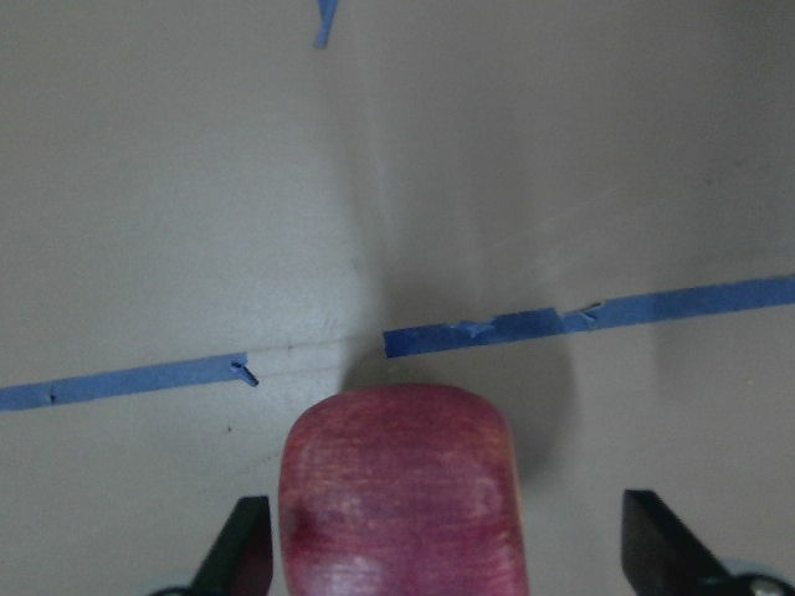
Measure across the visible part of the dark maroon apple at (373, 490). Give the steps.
Real size ~ 6.2 cm
Edges: (280, 490), (517, 490)
Apparent size = 517 - 280 = 237 px
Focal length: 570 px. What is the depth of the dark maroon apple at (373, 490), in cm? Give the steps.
Distance = focal length * real size / apparent size = 570 * 6.2 / 237 = 14.9 cm
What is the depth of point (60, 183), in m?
0.197
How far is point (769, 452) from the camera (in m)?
0.195
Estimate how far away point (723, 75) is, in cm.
16.8
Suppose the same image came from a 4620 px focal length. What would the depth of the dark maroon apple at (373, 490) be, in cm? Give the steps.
Distance = focal length * real size / apparent size = 4620 * 6.2 / 237 = 120.9 cm
